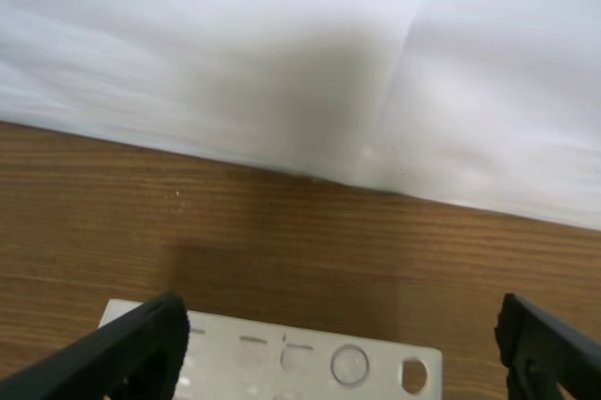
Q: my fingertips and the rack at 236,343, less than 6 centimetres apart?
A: No.
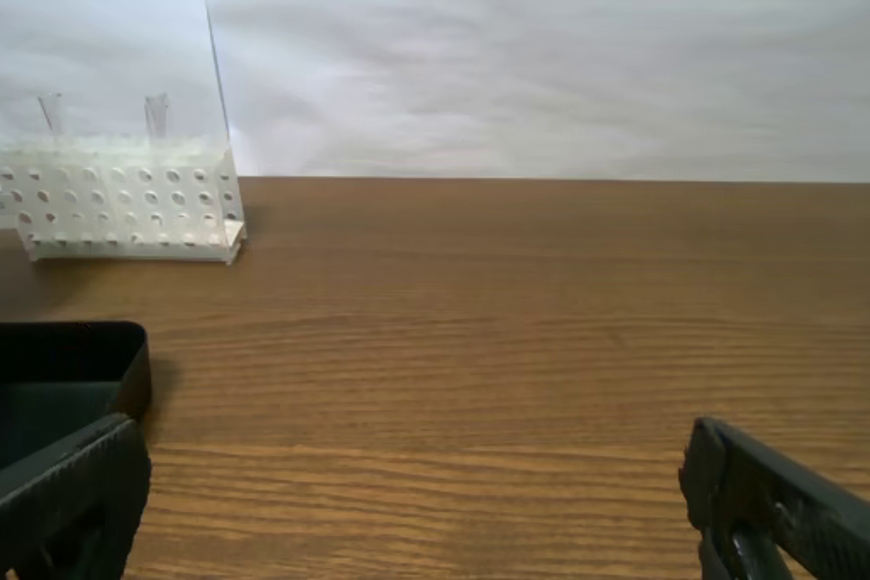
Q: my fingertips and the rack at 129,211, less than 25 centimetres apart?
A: No.
